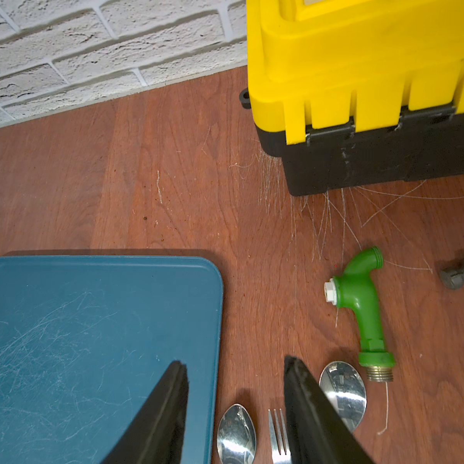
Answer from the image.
Operator: Operator question: how far should I jog the arm left/right and up/down to center on the spoon at <236, 434>?
Robot: 3 mm left, then 156 mm down.
Operator: Tell me the horizontal and vertical moves to align the end effector with the fork at <279, 445>.
Robot: 34 mm right, then 165 mm down.
Operator: Sideways distance, fingertips to the green hose fitting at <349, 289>?
Robot: 95 mm right.
Operator: Would the green hose fitting remain out ahead of the end effector after it moves 200 mm forward? Write 1 for yes and 0 for no.
Robot: 0
Operator: Compute the distance along the gripper's forward axis from the finger tips to the spoon at <236, 434>.
Robot: About 62 mm.
Operator: How far ahead of the fingertips, along the gripper's axis, is the fork at <279, 445>?
Robot: About 59 mm.
